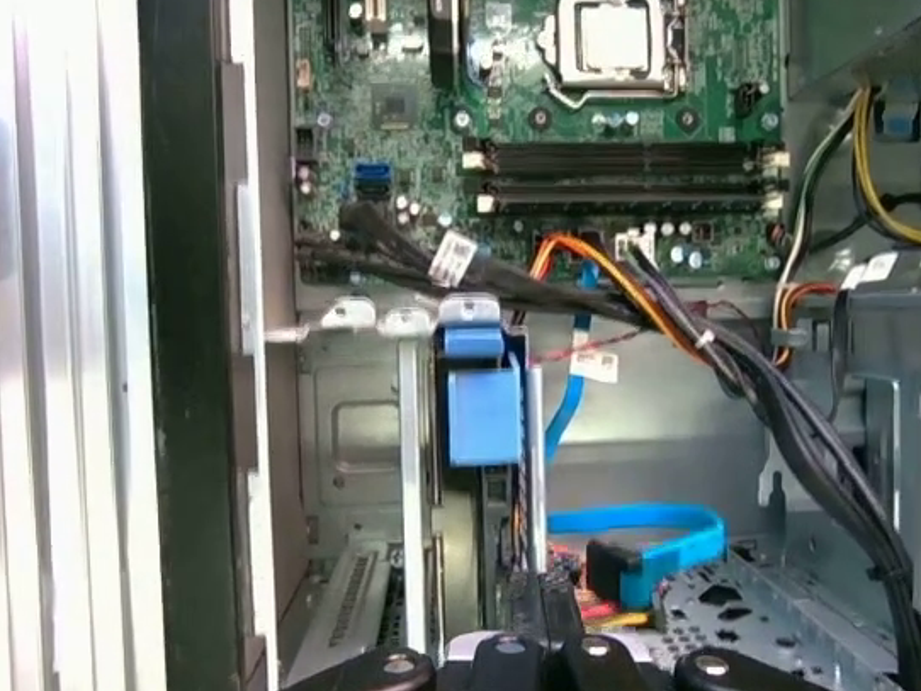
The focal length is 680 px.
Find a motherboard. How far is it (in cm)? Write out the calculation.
Location: (512, 82)
Edge pixels: (294, 101), (780, 101)
Size in pixels = 780 − 294 = 486 px
Real size ≈ 24.3 cm
Depth = focal length × real size / size in pixels = 680 × 24.3 / 486 = 34.0 cm
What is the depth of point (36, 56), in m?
0.330
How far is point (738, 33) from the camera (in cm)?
34.0
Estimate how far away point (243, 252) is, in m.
0.176
